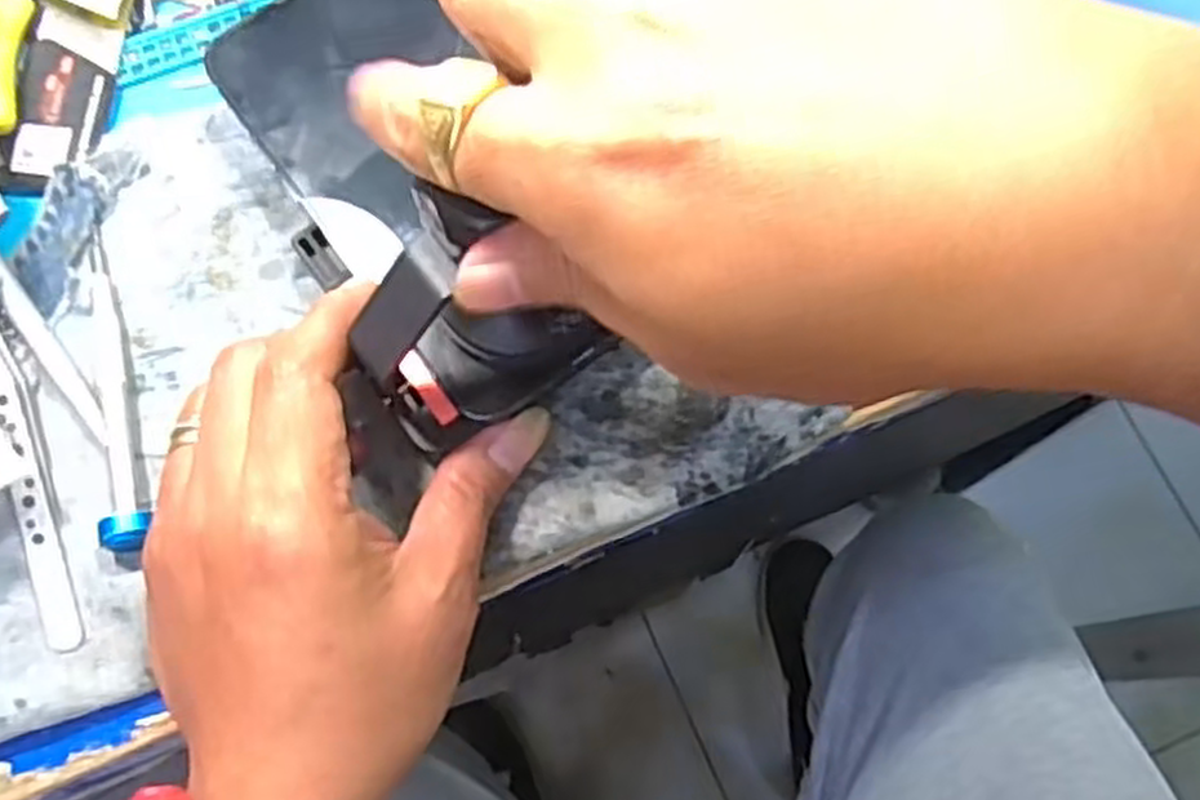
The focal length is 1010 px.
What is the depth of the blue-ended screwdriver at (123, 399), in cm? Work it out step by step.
Opposite edges: (103, 239), (113, 558)
Real span parallel to the image plane ~ 10.1 cm
Span in the image = sqrt((113 - 103)**2 + (558 - 239)**2) = 319 px
Distance from the camera = focal length * real span / span in the image = 1010 * 10.1 / 319 = 32.0 cm
